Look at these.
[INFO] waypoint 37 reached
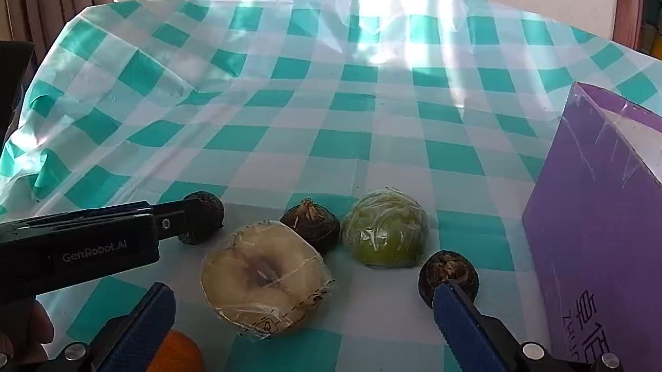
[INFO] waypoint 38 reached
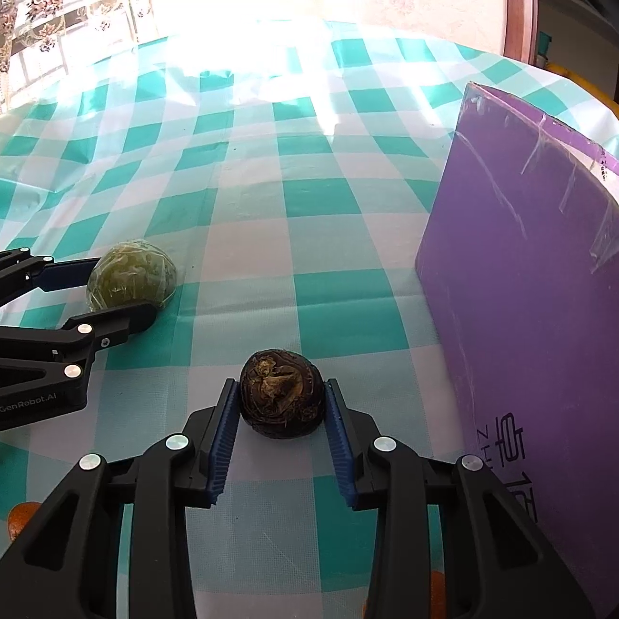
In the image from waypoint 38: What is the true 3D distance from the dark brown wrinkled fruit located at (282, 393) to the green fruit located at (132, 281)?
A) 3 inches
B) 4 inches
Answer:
B)
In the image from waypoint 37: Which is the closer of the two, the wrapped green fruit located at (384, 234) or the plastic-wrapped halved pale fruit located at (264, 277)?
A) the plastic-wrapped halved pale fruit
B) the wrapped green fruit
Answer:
A)
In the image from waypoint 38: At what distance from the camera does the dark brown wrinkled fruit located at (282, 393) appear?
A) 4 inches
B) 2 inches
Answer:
A)
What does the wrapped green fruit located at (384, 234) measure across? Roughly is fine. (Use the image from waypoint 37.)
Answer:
2 inches
